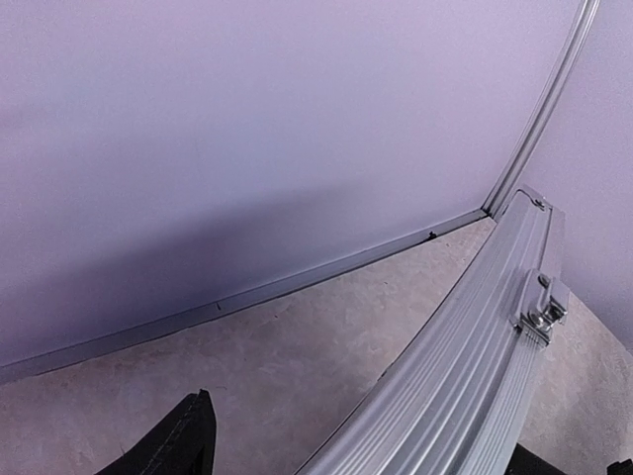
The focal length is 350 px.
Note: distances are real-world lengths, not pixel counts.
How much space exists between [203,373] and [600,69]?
79.8cm

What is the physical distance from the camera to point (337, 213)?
40.0 cm

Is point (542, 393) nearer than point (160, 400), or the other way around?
point (160, 400)

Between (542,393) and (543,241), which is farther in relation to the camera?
(542,393)

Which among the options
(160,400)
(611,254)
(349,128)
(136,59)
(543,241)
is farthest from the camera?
(611,254)

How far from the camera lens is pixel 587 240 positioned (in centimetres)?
56.6

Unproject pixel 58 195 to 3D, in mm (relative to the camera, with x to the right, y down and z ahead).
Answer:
(-173, -28, 188)

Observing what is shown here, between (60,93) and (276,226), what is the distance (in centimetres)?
23.7

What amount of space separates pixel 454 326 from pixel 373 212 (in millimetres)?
371

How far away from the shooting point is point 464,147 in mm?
489

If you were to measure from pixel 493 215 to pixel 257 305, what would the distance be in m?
0.595

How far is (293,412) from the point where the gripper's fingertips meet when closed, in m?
0.217

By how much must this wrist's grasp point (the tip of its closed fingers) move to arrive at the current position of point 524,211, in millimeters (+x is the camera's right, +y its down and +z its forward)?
(96, -63, 50)

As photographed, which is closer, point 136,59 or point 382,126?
point 136,59

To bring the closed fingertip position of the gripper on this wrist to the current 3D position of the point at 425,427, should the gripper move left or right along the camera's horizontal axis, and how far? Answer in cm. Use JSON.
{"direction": "right", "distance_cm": 1.9}

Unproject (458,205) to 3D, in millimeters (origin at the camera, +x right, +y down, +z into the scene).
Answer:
(265, -61, 620)

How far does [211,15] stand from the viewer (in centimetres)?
17.7

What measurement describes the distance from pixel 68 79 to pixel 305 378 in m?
0.305

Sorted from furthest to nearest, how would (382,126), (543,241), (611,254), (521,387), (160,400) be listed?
(611,254)
(382,126)
(160,400)
(543,241)
(521,387)

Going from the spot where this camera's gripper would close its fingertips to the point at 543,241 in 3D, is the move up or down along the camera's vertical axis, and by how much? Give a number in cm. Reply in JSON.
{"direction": "up", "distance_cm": 4.9}

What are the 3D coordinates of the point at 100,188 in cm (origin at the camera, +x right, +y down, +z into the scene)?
(-15.0, -3.4, 20.7)

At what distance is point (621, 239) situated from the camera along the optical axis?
502 mm

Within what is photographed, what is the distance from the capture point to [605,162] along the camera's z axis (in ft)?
1.647

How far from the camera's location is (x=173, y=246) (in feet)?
0.934

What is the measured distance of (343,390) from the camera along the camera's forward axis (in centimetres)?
31.2

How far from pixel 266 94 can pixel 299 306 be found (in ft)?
0.744

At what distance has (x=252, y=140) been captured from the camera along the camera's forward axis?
26.3 cm
